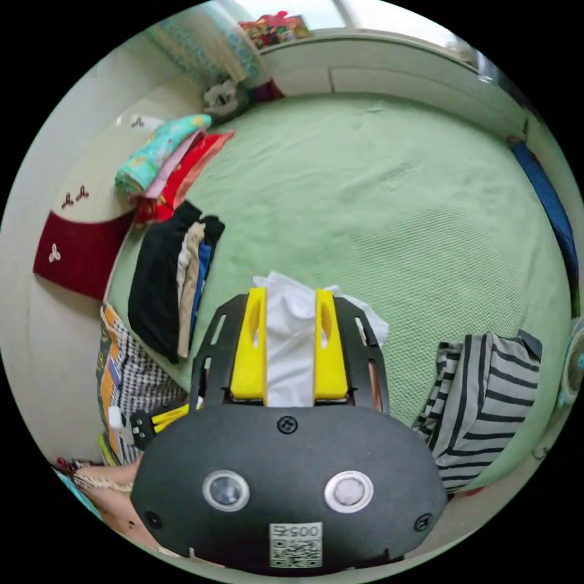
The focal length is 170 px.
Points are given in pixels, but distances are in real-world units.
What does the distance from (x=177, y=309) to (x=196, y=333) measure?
8.0cm

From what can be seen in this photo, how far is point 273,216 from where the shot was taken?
372mm

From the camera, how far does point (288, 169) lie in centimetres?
40.8

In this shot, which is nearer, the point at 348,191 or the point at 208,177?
the point at 348,191

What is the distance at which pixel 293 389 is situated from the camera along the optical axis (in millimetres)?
281

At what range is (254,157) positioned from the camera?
0.483 metres

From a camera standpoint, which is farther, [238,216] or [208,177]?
[208,177]

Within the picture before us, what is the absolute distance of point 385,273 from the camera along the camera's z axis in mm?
273

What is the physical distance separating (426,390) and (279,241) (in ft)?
1.306

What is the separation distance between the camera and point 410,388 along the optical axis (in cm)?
21.4

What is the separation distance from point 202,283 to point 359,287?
34.0 cm

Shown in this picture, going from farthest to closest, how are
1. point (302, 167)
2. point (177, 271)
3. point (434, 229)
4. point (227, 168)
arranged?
point (227, 168) → point (302, 167) → point (177, 271) → point (434, 229)

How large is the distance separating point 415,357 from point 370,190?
35.1cm

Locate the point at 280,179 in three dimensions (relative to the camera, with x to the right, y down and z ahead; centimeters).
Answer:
(-3.9, -32.1, 40.4)

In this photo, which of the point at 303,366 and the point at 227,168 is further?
the point at 227,168

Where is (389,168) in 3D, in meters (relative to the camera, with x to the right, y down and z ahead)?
(0.240, -0.323, 0.322)

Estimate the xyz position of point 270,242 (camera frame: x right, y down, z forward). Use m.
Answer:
(-0.053, -0.116, 0.357)

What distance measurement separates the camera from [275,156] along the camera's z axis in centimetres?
44.7

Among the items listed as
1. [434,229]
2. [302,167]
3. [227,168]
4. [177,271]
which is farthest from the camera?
[227,168]

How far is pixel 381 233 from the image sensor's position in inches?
11.36

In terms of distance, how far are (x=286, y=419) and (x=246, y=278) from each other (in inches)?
13.05

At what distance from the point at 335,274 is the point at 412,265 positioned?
144 mm

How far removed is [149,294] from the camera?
33.2 cm
